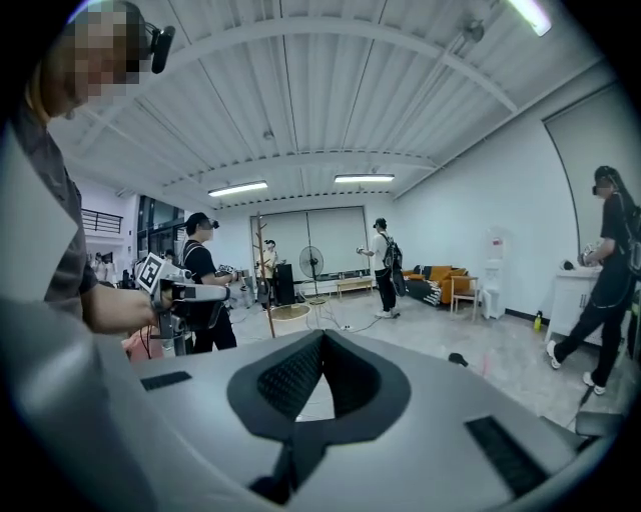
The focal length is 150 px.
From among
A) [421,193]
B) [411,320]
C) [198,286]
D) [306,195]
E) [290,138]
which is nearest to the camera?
[198,286]

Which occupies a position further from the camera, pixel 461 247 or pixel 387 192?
pixel 387 192

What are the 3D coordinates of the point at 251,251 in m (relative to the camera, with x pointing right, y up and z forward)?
(-2.098, 0.178, 4.176)

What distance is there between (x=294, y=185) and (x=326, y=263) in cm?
232.9

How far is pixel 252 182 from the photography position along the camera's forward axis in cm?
243.7

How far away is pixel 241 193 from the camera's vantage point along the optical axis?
336.5 centimetres

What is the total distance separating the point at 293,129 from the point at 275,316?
2640mm

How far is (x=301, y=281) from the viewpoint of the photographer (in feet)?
14.405

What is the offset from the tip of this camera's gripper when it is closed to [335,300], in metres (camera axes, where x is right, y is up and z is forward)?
(0.294, -1.041, 3.653)

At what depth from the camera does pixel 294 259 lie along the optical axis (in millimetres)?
4396

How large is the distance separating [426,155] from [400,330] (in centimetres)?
320.8

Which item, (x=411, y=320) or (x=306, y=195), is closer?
(x=411, y=320)

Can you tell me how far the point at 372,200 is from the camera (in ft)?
14.389

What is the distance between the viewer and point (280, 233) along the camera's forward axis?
435.2cm

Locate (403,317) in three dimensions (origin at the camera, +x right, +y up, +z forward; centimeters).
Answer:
(133.8, -101.3, 229.0)

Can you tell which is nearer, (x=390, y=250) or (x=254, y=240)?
(x=390, y=250)

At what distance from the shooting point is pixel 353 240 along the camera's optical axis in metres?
4.508

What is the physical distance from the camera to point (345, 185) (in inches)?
146.51

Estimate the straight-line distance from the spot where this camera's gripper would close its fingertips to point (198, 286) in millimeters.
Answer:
242

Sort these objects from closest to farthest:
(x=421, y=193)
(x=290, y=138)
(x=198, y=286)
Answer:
(x=198, y=286), (x=290, y=138), (x=421, y=193)

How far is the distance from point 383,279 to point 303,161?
234.2 cm

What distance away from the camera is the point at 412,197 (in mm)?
3590

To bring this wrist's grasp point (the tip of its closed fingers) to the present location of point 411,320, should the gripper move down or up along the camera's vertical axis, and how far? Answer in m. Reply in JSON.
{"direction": "down", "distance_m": 0.951}

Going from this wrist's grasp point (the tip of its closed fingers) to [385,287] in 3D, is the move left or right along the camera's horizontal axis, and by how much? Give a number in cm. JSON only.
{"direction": "right", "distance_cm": 100.9}

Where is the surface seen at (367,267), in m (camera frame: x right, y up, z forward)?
(1.333, -0.306, 4.551)

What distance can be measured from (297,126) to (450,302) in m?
3.857

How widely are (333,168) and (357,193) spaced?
1698 mm
